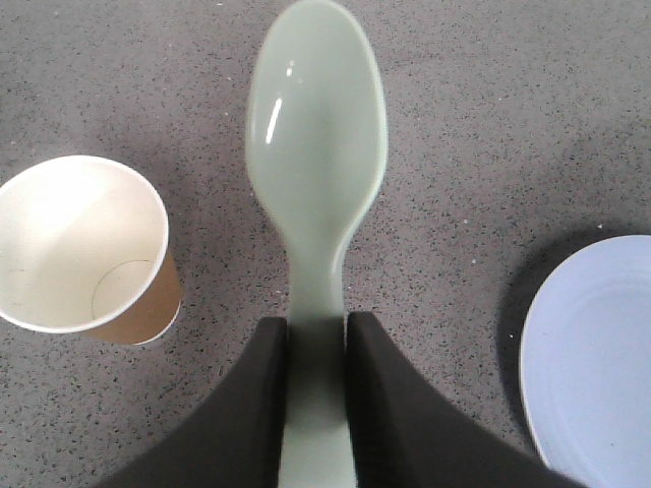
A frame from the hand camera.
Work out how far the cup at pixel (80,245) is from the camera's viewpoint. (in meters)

0.295 metres.

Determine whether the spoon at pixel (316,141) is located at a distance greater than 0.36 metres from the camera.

No.

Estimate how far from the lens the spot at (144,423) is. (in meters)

0.319 metres.

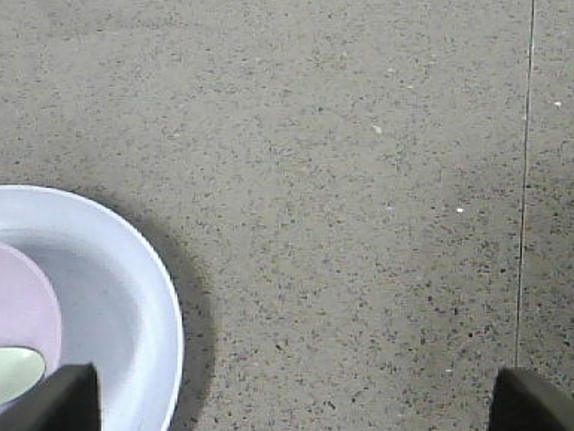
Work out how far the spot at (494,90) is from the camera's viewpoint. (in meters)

0.483 metres.

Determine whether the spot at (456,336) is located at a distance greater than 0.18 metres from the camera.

Yes.

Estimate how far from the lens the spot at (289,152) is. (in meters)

0.466 metres.

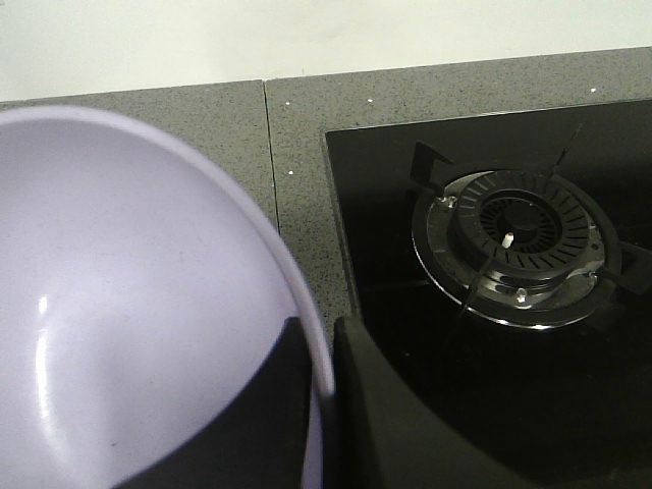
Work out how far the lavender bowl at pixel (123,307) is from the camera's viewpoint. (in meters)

0.178 metres.

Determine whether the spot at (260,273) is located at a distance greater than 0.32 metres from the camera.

No.

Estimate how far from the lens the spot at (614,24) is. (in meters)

0.624 metres.

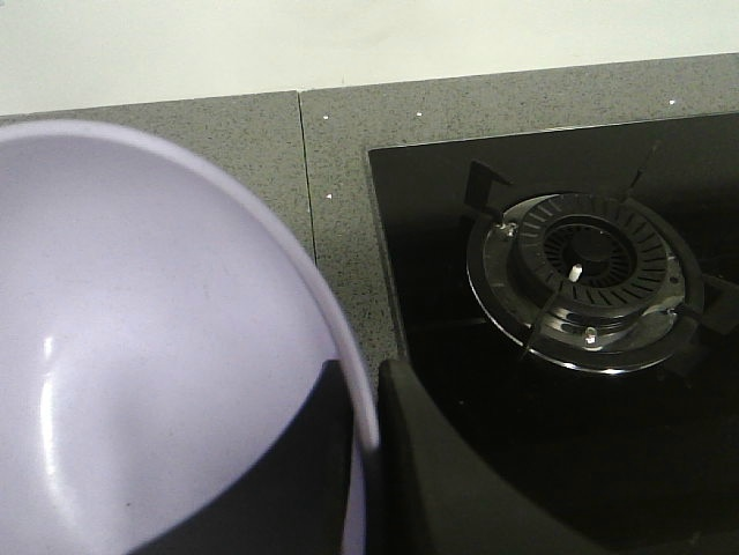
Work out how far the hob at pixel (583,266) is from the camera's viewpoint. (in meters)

0.427 metres.

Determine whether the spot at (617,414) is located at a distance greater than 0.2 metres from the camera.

Yes.

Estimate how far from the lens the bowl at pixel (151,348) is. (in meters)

0.180 metres.

